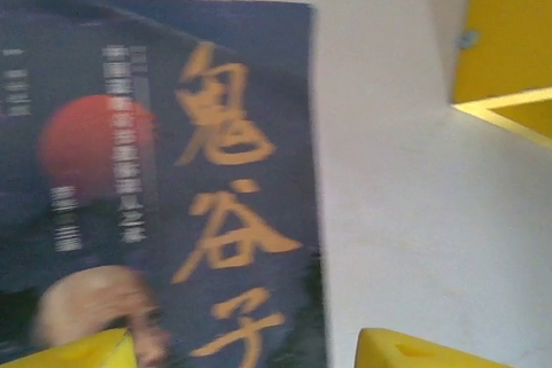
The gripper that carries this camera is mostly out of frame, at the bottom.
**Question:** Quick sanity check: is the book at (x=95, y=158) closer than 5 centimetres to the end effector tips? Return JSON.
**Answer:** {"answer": false}

